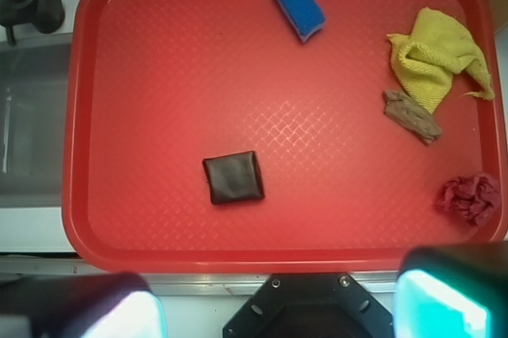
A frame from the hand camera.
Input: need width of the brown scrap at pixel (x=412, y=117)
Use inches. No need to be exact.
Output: Approximately 1 inch.
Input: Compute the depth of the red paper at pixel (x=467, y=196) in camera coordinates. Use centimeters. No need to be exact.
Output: I'd say 27 centimeters.
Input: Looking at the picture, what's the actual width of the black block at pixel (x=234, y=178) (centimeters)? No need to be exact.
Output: About 5 centimeters.
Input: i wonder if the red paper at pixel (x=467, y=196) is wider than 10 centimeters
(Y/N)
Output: N
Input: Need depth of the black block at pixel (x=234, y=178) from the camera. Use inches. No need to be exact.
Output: The camera is 11 inches from the black block at pixel (x=234, y=178).
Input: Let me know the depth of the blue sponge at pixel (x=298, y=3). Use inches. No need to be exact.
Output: Somewhere near 12 inches.
